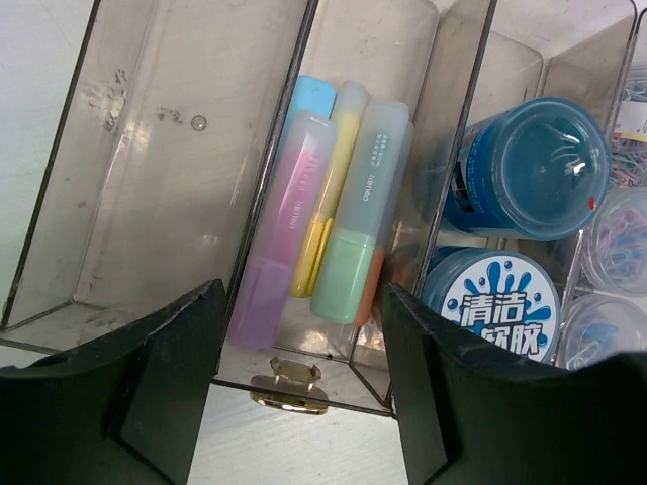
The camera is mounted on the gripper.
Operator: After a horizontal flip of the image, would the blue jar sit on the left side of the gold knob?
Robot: yes
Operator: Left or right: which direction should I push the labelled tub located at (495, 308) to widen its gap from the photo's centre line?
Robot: right
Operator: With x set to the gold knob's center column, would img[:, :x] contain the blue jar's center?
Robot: no
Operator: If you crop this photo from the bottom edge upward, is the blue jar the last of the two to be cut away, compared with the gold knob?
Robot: yes
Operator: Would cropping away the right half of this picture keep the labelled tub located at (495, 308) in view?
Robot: no
